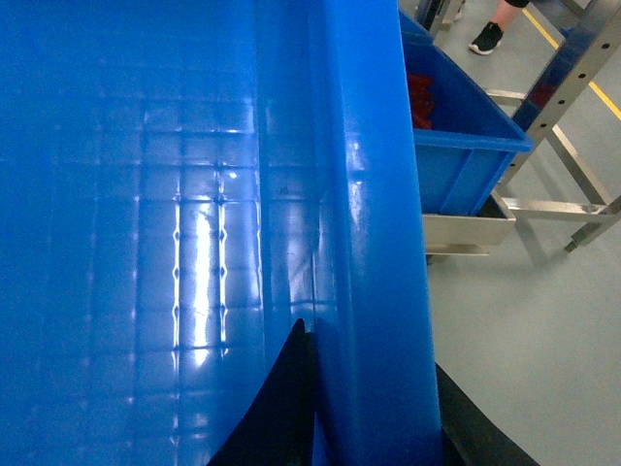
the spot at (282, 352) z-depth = 8.0 centimeters
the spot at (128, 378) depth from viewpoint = 19.3 centimeters
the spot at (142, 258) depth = 19.7 centimeters
